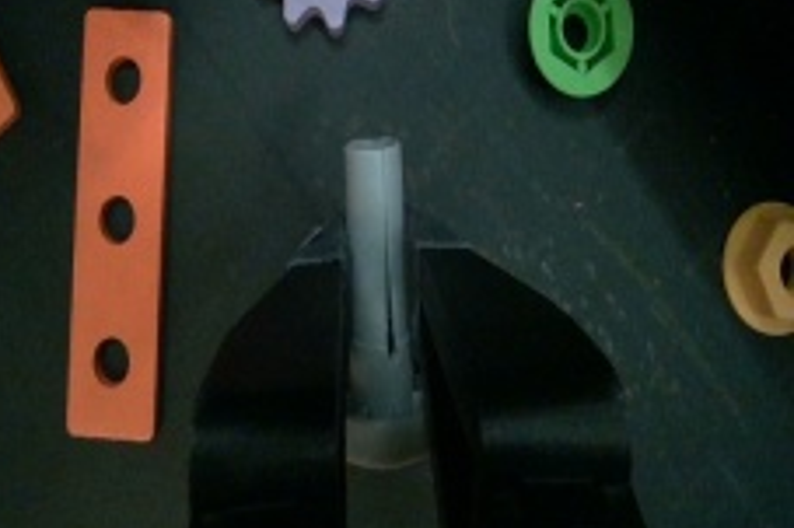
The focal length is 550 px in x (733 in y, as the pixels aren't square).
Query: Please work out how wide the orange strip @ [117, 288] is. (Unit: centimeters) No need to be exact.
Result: roughly 3 centimeters
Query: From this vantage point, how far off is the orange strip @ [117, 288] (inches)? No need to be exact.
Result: roughly 7 inches
